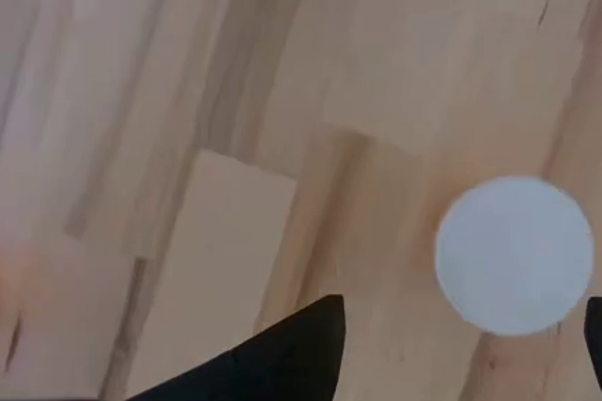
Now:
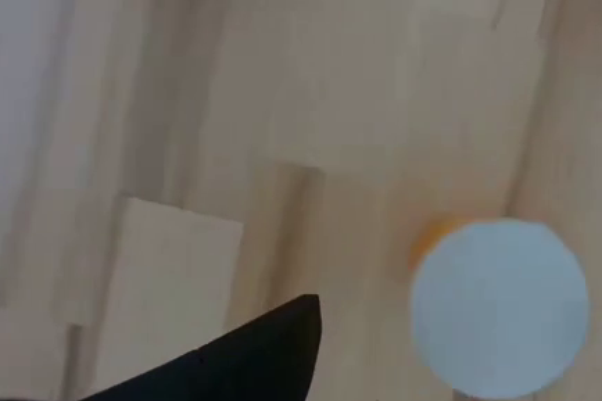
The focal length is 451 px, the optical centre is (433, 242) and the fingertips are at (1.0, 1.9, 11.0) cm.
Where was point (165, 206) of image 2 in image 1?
[231, 158]
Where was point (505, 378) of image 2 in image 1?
[522, 316]
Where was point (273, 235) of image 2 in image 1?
[324, 192]
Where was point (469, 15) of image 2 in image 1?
[518, 16]
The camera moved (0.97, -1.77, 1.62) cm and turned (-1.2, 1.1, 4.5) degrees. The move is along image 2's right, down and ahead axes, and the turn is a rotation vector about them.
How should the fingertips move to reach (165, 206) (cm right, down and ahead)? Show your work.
Same point in image 1: (231, 158)
Lens distortion: small
Corrected for the turn = (231, 158) rotated by (1.2, -1.1, -4.5) degrees = (213, 164)
Parallax in x = 213 - 165 = 48 px
Pixels from centre = 213 - 433 = -220 px
Depth = (focal length * move right - pixels from centre * move ahead) / parallax = (451 * 0.97 - (-220) * 1.62) / 48 = (437.47 - (-356.4)) / 48 = 793.87 / 48 = 16.5 cm
Right of the camera = (x - centre x) * depth / focal length = (165 - 433) * 16.5 / 451 = -9.8 cm
Down from the camera = (y - centre y) * depth / focal length = (206 - 242) * 16.5 / 451 = -1.3 cm
From the fingertips = (right, down, depth) - fingertips = (-9.8, -1.3, 16.5) - (1.0, 1.9, 11.0) = (-10.8, -3.2, 5.5) cm
Would closing now pinch that exact spot? no
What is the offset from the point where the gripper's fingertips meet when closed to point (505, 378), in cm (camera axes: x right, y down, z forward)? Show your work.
Same point in image 1: (522, 316)
Lens distortion: small
Corrected for the turn = (522, 316) rotated by (1.2, -1.1, -4.5) degrees = (518, 299)
Parallax in y = 299 - 378 = -79 px
Pixels from centre = 299 - 242 = 57 px
Depth = (focal length * move down - pixels from centre * move ahead) / parallax = (451 * (-1.77) - 57 * 1.62) / (-79) = (-798.27 - 92.34) / (-79) = -890.61 / (-79) = 11.3 cm
Right of the camera = (x - centre x) * depth / focal length = (505 - 433) * 11.3 / 451 = 1.8 cm
Down from the camera = (y - centre y) * depth / focal length = (378 - 242) * 11.3 / 451 = 3.4 cm
From the fingertips = (right, down, depth) - fingertips = (1.8, 3.4, 11.3) - (1.0, 1.9, 11.0) = (0.8, 1.5, 0.3) cm
Would closing now pinch that exact spot? maybe
